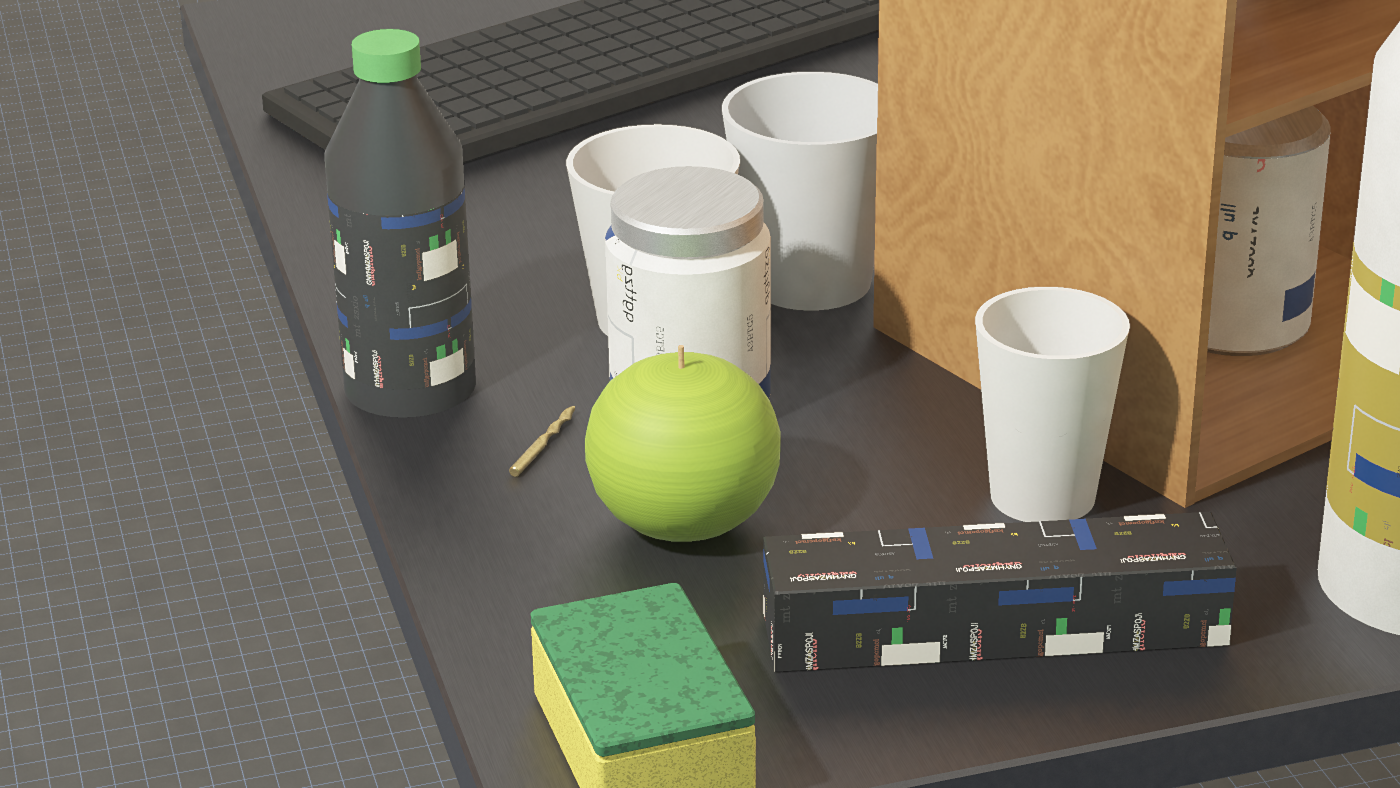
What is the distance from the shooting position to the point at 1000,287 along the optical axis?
4.323ft

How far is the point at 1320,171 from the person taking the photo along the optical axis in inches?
52.42

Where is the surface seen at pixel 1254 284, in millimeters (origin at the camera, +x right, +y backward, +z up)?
(259, -1343, 51)

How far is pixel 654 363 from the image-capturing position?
122.3cm

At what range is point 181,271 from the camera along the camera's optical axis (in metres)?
3.005

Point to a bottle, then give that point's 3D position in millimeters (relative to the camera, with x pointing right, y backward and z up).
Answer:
[399, 238], at (-135, -1292, 70)

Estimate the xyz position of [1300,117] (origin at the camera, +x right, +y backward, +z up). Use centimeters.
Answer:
(28.0, -133.8, 12.9)

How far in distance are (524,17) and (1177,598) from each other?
715 mm

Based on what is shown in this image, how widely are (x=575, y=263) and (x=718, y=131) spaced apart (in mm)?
177

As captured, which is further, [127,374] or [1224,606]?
[127,374]

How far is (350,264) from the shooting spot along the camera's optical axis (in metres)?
1.307

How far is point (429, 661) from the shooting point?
1.169m

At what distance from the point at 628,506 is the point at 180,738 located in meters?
1.170

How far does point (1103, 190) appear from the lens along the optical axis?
4.063 feet

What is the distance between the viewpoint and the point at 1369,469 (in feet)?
3.771

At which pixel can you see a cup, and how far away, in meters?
(1048, 397), 1.210 meters

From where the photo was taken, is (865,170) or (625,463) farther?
(865,170)

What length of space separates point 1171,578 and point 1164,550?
0.049ft

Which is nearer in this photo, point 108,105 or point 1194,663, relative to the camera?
point 1194,663
